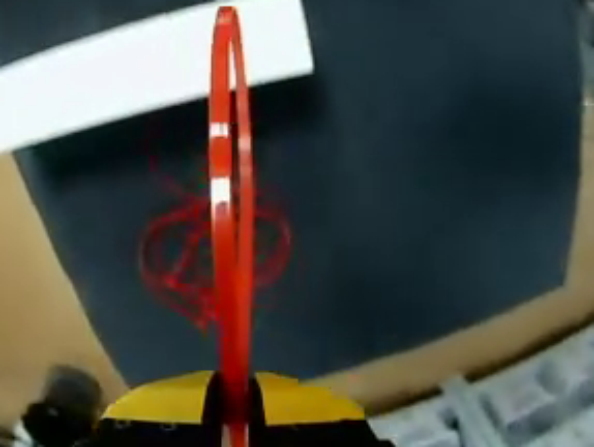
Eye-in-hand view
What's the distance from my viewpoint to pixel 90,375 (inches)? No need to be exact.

59

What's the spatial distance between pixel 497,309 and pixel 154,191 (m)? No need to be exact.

0.52

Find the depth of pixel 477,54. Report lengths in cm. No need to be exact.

44

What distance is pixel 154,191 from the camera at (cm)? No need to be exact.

43

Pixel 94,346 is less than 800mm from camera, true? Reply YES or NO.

NO.

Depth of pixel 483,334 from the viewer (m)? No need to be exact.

1.78

